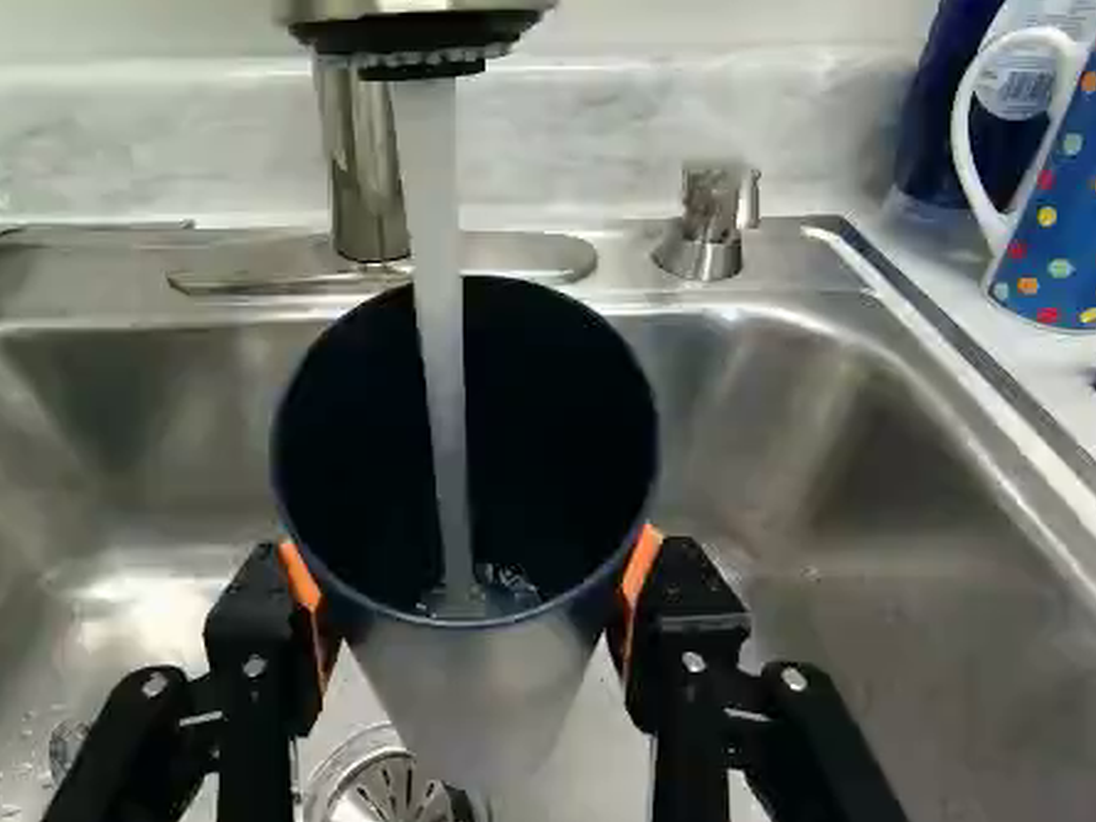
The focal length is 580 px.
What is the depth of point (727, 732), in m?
0.108
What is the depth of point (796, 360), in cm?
30.4
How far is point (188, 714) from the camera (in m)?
0.116
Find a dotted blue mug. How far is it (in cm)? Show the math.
Location: (1094, 239)
Edges: (1092, 47), (1092, 328)
Size in the image = 328 − 47 = 281 px
Physical size ≈ 12.9 cm
Distance = focal length × physical size / size in the image = 580 × 12.9 / 281 = 26.6 cm
